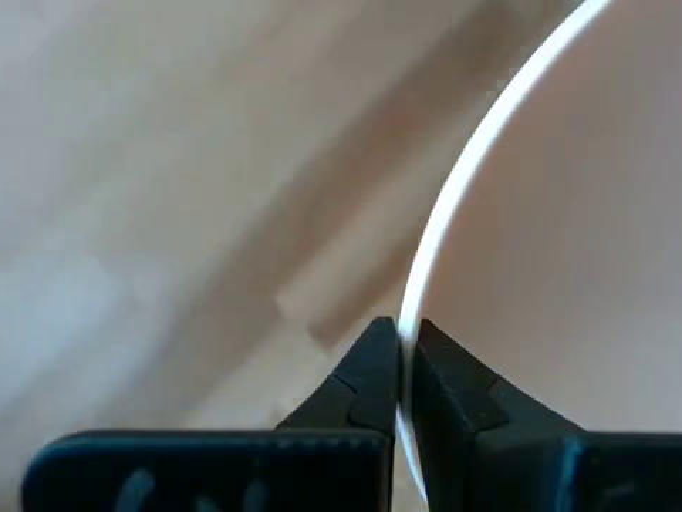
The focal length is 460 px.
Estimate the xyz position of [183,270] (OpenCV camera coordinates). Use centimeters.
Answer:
(-8.3, 0.8, 24.9)

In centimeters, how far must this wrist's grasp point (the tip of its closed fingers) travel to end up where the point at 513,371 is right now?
3.5

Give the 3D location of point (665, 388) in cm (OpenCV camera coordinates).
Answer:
(10.3, 4.2, 13.9)

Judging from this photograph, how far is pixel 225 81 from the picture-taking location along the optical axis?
252mm

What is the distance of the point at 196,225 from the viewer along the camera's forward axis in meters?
0.250

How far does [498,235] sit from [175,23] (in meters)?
0.220

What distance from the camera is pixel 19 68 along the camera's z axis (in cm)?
23.5

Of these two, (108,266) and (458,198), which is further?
(108,266)

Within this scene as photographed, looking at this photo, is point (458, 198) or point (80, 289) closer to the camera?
point (458, 198)

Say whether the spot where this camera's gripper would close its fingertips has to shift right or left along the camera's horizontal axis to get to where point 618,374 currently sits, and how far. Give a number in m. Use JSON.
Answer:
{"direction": "right", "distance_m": 0.067}

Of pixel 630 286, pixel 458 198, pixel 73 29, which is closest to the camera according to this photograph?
pixel 458 198

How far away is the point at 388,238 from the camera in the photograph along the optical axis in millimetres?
267

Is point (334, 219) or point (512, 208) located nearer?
point (512, 208)

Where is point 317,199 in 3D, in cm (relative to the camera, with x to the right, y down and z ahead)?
(-1.3, -3.1, 26.0)

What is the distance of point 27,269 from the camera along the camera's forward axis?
237 millimetres

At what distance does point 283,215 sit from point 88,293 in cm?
10.7

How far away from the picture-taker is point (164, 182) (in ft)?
0.810

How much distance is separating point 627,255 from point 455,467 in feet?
0.289

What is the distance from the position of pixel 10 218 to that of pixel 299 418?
0.781ft

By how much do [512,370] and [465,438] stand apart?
0.065 meters

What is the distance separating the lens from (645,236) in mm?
121

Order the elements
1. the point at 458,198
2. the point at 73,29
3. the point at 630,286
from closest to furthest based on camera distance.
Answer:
the point at 458,198 < the point at 630,286 < the point at 73,29

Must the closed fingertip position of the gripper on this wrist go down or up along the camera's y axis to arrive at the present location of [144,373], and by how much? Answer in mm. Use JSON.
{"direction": "down", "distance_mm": 42}

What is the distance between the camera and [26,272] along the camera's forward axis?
0.776 feet

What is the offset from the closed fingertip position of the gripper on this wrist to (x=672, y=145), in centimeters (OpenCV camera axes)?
(6.9, -4.8, 0.4)

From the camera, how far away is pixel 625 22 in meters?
0.093

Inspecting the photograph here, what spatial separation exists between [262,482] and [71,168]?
0.817 ft
